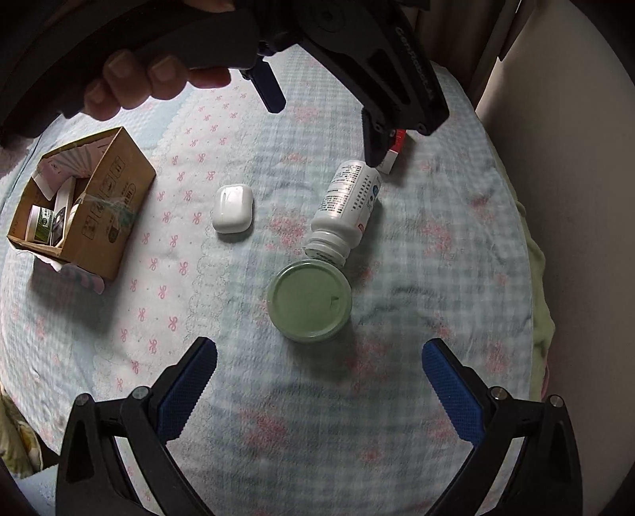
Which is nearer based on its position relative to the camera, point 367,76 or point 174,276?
point 367,76

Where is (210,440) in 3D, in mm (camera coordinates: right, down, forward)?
(-106, 167, 180)

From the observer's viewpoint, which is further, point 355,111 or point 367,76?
point 355,111

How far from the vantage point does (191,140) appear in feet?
0.955

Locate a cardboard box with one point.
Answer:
[85,202]

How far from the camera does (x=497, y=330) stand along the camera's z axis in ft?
0.712

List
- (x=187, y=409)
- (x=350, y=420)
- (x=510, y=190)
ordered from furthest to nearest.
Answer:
(x=510, y=190), (x=350, y=420), (x=187, y=409)

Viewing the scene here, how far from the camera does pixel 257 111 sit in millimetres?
309

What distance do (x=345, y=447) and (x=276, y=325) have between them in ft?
0.438

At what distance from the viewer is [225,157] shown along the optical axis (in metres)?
0.280

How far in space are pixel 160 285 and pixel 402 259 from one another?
26.9 centimetres

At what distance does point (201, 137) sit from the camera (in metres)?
0.292

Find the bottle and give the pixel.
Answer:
(345,210)

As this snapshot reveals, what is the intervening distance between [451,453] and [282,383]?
19.8 cm

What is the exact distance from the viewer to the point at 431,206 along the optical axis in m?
0.263

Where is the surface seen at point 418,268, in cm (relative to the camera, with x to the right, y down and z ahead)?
(10.6, -0.3, 24.1)

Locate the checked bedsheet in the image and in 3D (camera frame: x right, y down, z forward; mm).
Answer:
(436, 278), at (127, 7, 238)

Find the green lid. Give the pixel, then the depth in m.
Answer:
[310, 299], 0.198 m

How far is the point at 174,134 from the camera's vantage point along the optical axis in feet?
0.976

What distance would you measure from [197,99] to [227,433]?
1.689ft

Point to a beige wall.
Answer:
(575, 178)

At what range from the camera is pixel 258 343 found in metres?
0.218
